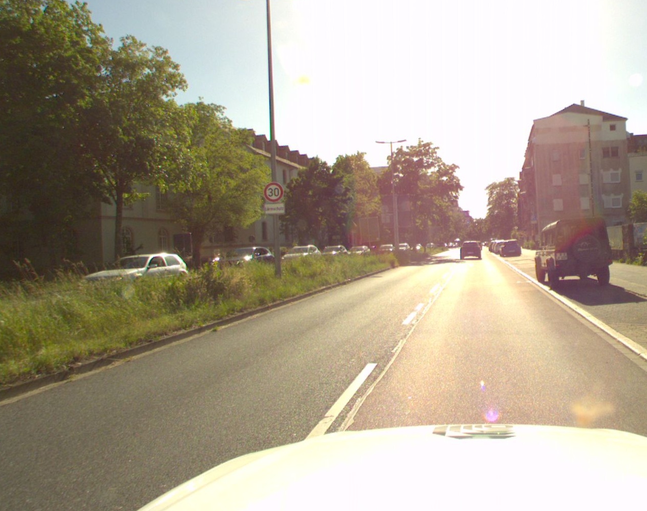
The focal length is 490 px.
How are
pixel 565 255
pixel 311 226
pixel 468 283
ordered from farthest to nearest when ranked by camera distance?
pixel 311 226
pixel 468 283
pixel 565 255

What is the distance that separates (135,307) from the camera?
30.8 feet

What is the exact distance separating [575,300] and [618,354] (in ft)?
17.4

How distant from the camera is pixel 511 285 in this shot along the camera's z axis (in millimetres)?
15410

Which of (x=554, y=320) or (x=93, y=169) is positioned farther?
(x=93, y=169)

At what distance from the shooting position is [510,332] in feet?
25.0

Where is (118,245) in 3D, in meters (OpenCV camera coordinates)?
(-12.18, -0.72, 36.68)

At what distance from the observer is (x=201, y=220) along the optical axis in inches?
1905

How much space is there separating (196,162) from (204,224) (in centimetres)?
1344

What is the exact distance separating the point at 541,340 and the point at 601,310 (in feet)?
10.7

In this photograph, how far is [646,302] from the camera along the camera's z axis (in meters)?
9.05

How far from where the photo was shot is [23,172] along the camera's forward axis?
30.1 meters

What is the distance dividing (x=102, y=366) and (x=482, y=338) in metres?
5.09

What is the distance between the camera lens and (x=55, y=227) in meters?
30.7

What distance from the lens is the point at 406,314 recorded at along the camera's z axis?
10.2m

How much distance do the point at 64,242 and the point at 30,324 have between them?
122 feet

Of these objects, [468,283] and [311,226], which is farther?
[311,226]

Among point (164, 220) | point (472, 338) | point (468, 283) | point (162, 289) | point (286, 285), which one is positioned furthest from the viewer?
point (164, 220)

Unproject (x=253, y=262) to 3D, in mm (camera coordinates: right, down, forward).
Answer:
(-1959, 194, 16987)

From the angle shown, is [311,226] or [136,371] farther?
[311,226]

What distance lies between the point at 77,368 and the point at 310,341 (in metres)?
2.85

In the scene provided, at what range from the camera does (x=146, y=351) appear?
841 centimetres

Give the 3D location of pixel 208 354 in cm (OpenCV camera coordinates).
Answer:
(-146, 136, 776)
